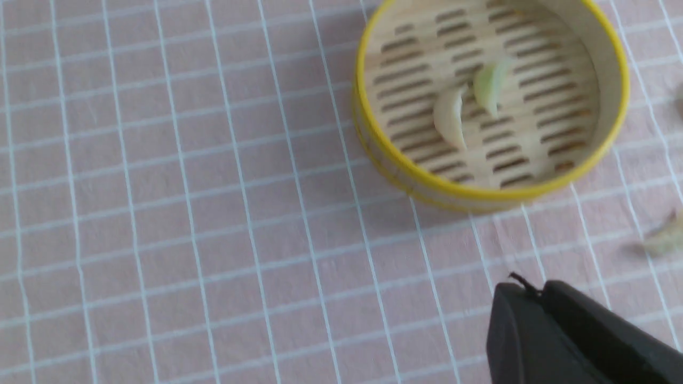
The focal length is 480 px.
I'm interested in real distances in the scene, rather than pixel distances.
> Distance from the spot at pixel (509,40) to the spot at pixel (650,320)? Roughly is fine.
27 centimeters
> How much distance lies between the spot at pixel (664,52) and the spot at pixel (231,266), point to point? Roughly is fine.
46 centimeters
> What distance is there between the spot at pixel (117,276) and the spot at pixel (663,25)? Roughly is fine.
57 centimeters
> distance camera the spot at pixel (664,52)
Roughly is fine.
48 centimeters
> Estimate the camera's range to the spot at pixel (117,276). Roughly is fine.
40 centimeters
